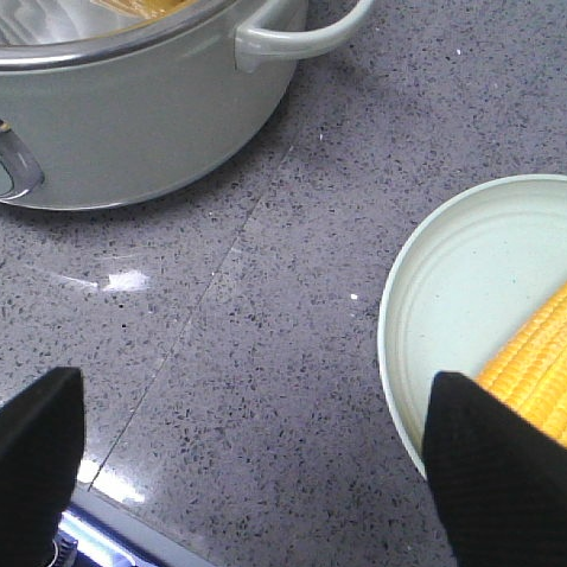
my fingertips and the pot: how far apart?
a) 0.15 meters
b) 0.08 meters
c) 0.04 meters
a
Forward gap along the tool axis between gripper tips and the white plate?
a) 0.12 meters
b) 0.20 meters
b
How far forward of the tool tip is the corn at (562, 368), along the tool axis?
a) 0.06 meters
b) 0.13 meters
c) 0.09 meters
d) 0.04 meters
b
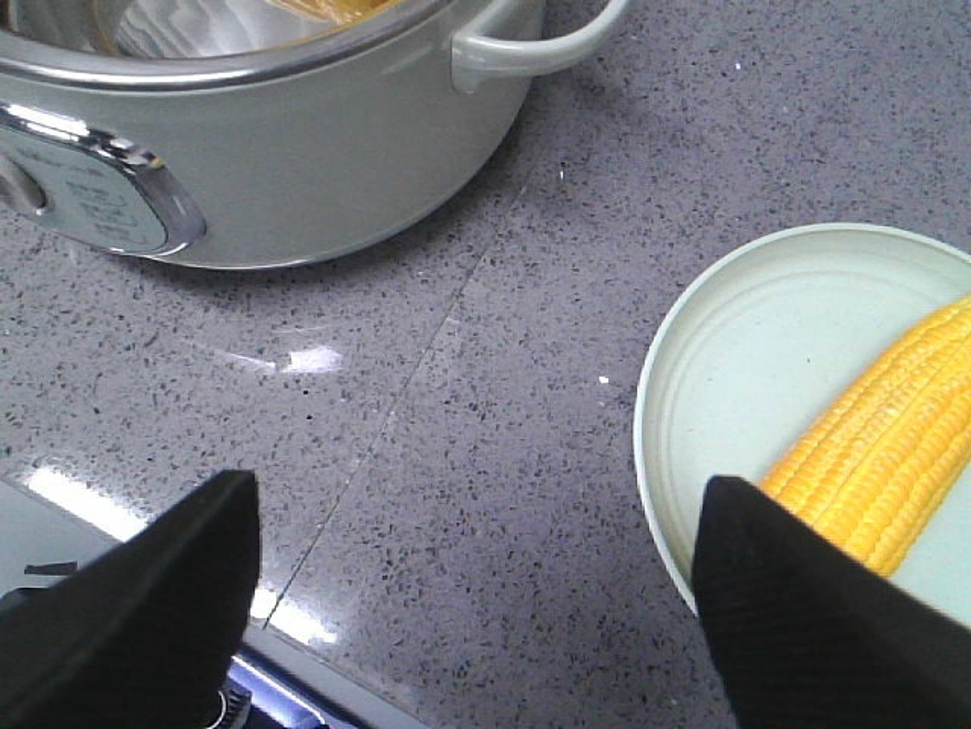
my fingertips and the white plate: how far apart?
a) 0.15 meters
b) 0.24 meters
b
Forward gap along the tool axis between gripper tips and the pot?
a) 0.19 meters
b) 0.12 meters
b
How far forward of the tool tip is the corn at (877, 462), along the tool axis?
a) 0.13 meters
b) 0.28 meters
a
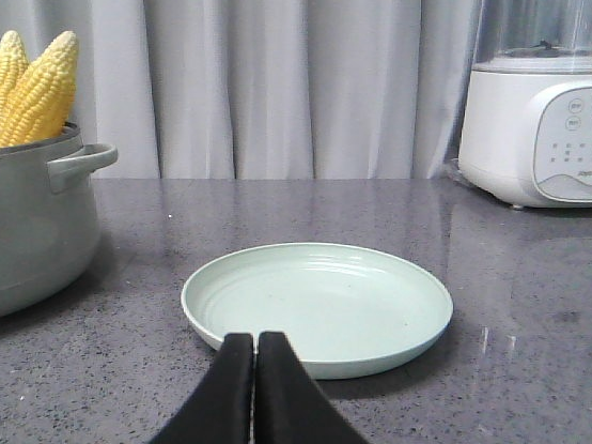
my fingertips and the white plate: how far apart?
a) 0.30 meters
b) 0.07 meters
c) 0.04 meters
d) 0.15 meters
a
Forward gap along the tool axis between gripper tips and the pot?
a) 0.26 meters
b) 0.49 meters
a
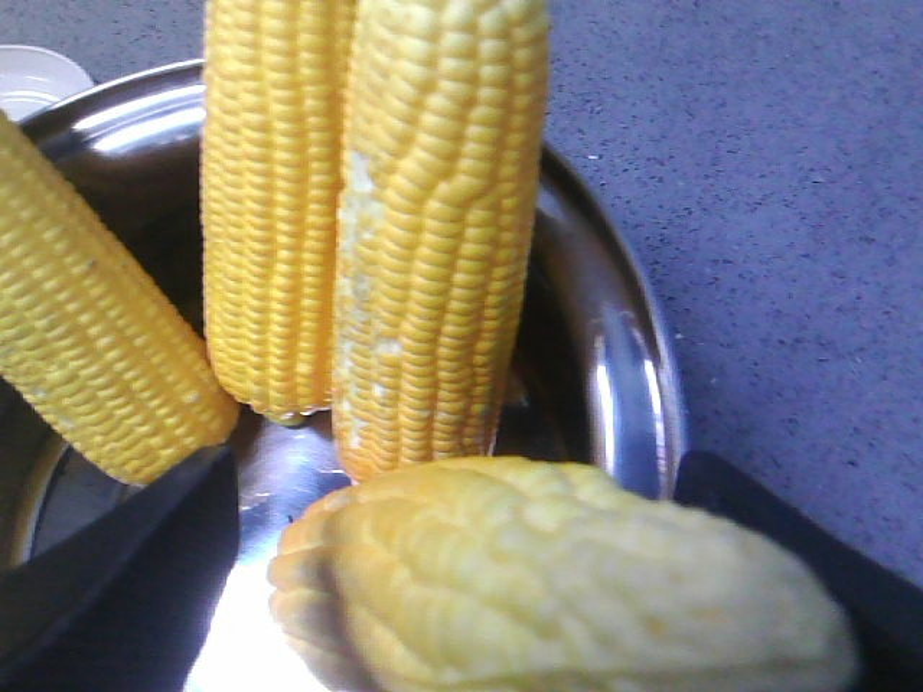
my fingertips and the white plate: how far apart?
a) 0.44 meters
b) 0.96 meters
a
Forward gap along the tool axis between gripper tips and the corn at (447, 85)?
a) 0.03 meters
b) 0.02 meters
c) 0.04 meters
c
